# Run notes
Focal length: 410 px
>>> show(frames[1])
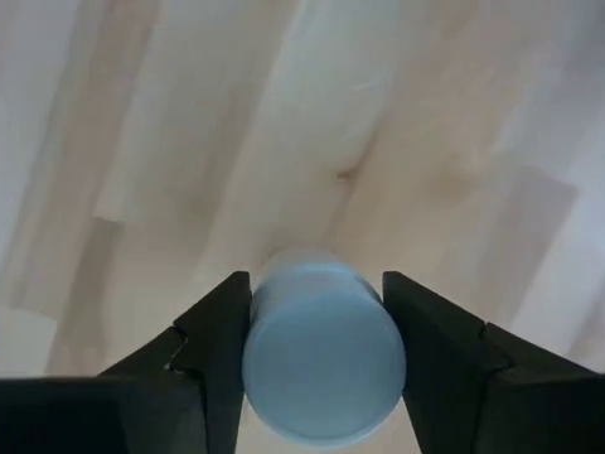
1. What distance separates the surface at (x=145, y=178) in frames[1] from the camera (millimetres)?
About 153 mm
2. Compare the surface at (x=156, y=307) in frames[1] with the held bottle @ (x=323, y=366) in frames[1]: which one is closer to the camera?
The held bottle @ (x=323, y=366) in frames[1]
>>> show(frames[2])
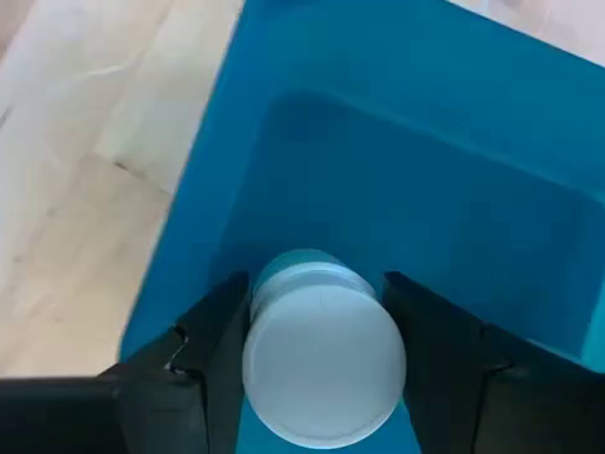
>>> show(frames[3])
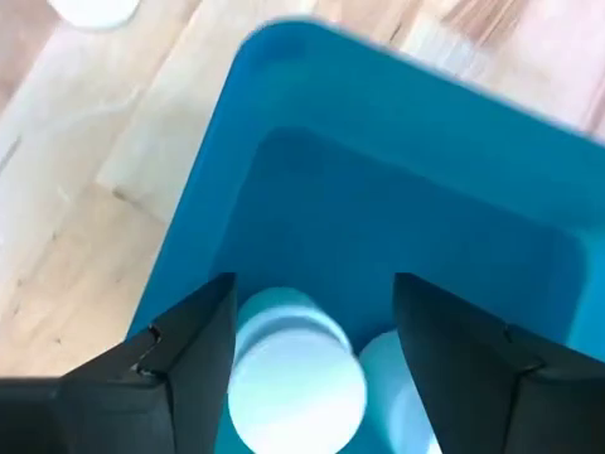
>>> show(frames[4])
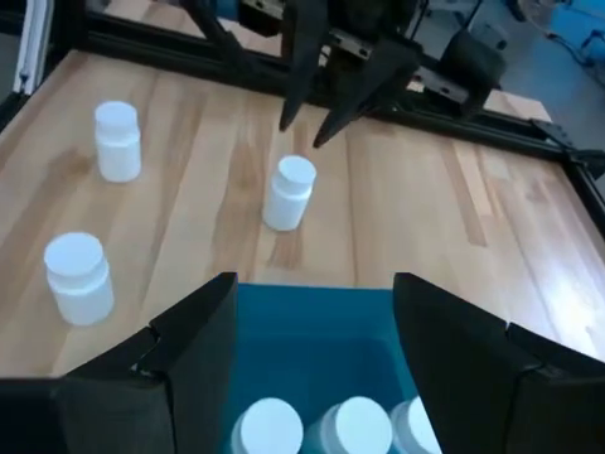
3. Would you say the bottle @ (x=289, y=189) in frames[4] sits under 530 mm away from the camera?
Yes
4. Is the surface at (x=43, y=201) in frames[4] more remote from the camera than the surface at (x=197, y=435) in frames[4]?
Yes
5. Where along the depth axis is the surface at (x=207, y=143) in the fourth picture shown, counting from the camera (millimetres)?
About 467 mm
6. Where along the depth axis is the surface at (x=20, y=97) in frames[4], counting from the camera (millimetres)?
About 435 mm
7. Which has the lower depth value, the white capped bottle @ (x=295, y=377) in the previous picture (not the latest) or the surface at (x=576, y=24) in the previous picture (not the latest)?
The white capped bottle @ (x=295, y=377) in the previous picture (not the latest)
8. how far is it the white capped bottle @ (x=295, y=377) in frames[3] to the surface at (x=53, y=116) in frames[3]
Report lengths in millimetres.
About 147 mm
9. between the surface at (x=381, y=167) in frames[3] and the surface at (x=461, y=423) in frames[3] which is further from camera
The surface at (x=381, y=167) in frames[3]
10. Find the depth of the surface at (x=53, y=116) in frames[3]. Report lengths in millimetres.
About 165 mm
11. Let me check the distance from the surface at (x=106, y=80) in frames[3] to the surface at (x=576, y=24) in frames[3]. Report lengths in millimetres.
About 219 mm
